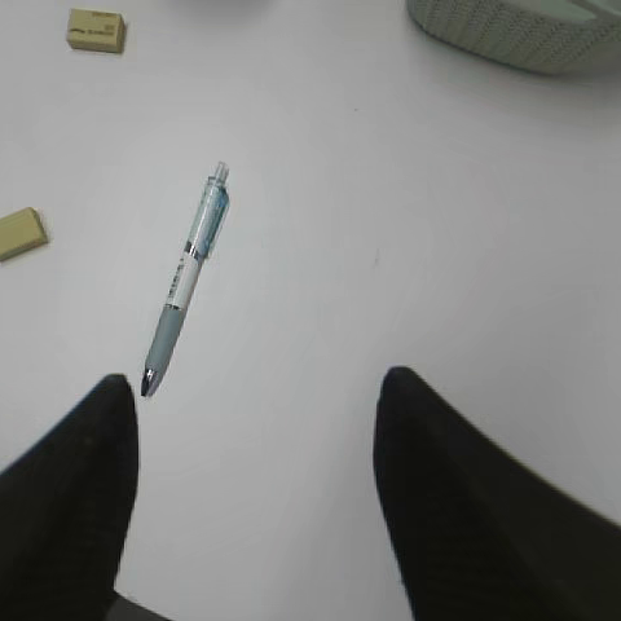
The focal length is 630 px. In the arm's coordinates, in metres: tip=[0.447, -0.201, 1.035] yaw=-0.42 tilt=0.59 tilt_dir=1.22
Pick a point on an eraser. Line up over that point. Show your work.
Eraser: pixel (16, 233)
Going straight down, the gripper lands at: (268, 398)
Error right in the picture ≈ -0.147 m
Error up in the picture ≈ 0.097 m
Picture right, in the arm's axes = (cos(yaw), sin(yaw)) = (cos(-0.42), sin(-0.42)) = (0.913, -0.408)
Picture up, in the arm's axes = (-sin(yaw), cos(yaw)) = (0.408, 0.913)
Move = error right · picture right + error up · picture up = -0.147 · (0.913, -0.408) + 0.097 · (0.408, 0.913) = (-0.095, 0.149) m
Target = tip + move = (0.447, -0.201) + (-0.095, 0.149) = (0.352, -0.052) m
Distance to move = √((-0.095)² + 0.149²) = 0.177 m
Lined up to begin with (within 0.02 m)? 0.177 ≥ 0.02, so no
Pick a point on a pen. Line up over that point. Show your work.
Pen: pixel (214, 206)
Going straight down, the gripper lands at: (268, 398)
Error right in the picture ≈ -0.031 m
Error up in the picture ≈ 0.113 m
Picture right, in the arm's axes = (cos(yaw), sin(yaw)) = (cos(-0.42), sin(-0.42)) = (0.913, -0.408)
Picture up, in the arm's axes = (-sin(yaw), cos(yaw)) = (0.408, 0.913)
Move = error right · picture right + error up · picture up = -0.031 · (0.913, -0.408) + 0.113 · (0.408, 0.913) = (0.018, 0.116) m
Target = tip + move = (0.447, -0.201) + (0.018, 0.116) = (0.465, -0.085) m
Distance to move = √(0.018² + 0.116²) = 0.117 m
Lined up to begin with (within 0.02 m)? 0.117 ≥ 0.02, so no
